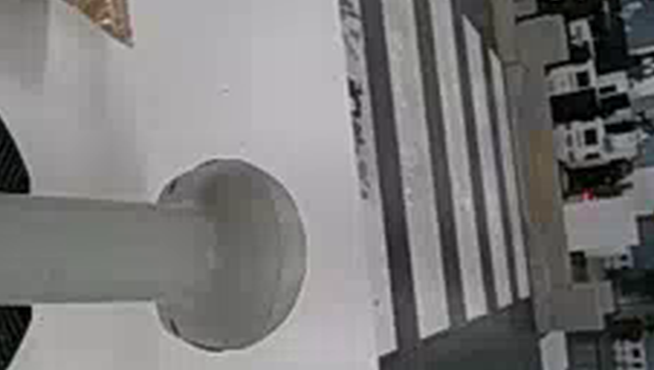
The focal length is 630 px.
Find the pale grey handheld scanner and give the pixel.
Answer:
(232, 252)

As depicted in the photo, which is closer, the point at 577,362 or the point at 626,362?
the point at 577,362

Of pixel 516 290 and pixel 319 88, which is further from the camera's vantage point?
pixel 516 290

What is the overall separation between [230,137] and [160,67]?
0.074m

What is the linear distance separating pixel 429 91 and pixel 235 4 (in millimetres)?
3536

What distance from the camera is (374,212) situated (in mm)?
2812

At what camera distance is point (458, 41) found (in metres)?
4.876

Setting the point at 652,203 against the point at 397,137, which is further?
the point at 652,203

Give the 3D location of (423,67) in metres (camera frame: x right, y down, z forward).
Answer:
(0.540, -0.676, 3.885)

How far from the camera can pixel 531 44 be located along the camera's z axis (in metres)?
6.576

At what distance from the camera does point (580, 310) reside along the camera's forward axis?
245.65 inches

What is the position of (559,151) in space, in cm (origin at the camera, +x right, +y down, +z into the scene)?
(300.7, -41.1, 894.2)

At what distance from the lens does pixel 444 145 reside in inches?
159.64

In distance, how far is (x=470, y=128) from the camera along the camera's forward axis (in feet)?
15.815

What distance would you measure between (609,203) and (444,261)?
535.0cm

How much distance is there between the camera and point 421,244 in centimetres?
332.5

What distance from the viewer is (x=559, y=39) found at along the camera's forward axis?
261.50 inches

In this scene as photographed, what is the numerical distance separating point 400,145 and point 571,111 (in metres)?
6.398
